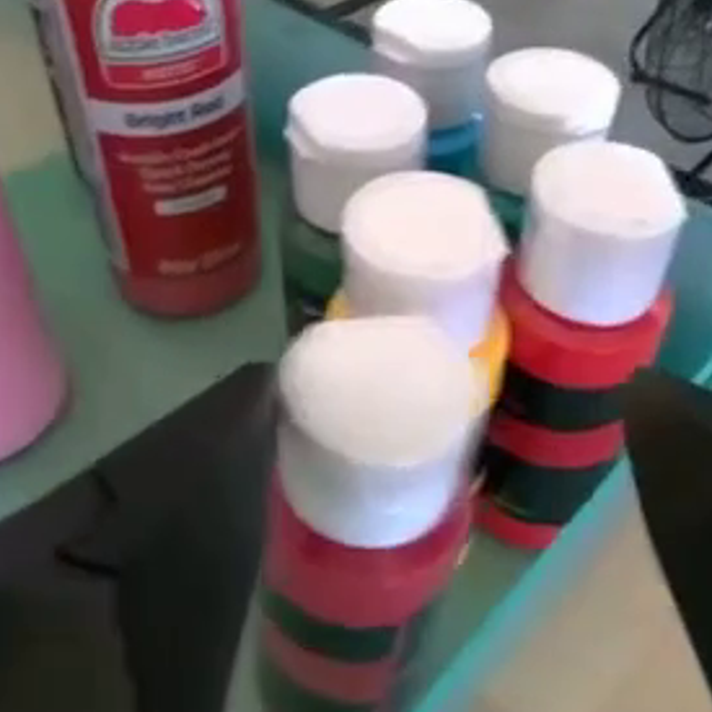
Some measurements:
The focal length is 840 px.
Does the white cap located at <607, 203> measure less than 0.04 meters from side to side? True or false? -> true
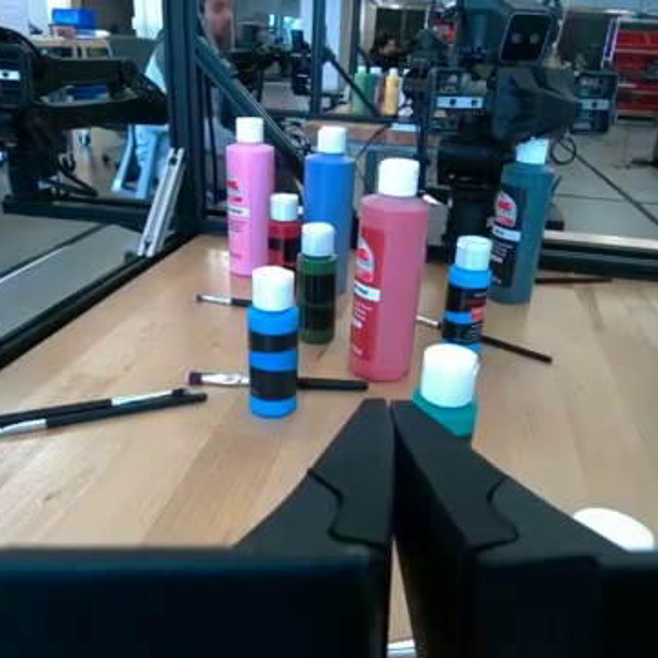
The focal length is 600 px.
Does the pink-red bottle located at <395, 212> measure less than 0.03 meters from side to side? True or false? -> false
